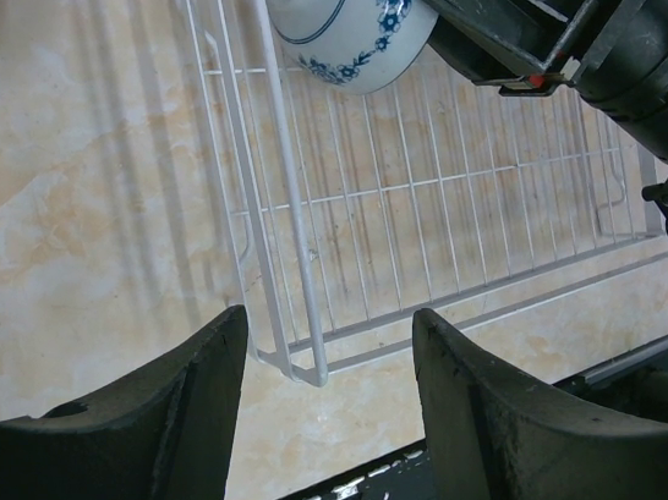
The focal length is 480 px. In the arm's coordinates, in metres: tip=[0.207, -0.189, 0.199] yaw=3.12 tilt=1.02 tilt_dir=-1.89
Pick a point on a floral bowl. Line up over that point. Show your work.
Floral bowl: at (350, 23)
Going straight down, the gripper lands at: (216, 310)
Error right in the picture ≈ 0.034 m
Error up in the picture ≈ 0.135 m
Picture right, in the arm's axes = (cos(yaw), sin(yaw)) = (cos(3.12), sin(3.12)) = (-1.000, 0.022)
Picture up, in the arm's axes = (-sin(yaw), cos(yaw)) = (-0.022, -1.000)
Move = error right * picture right + error up * picture up = 0.034 * (-1.000, 0.022) + 0.135 * (-0.022, -1.000) = (-0.037, -0.134) m
Target = tip + move = (0.207, -0.189) + (-0.037, -0.134) = (0.170, -0.323) m
Length of the move = sqrt((-0.037)^2 + (-0.134)^2) = 0.139 m
Lined up already (within 0.02 m)? 0.139 >= 0.02, so no
